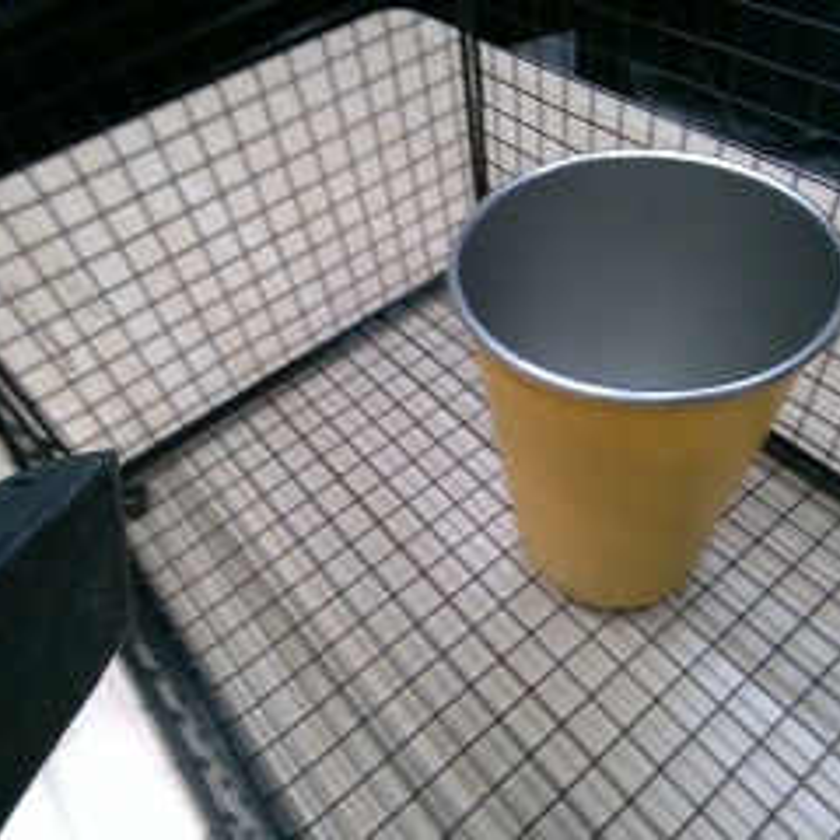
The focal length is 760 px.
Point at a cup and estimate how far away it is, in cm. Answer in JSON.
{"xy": [649, 271], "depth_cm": 21.6}
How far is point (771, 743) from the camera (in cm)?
20.7
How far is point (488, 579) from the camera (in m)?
0.250
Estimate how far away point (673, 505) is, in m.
0.174
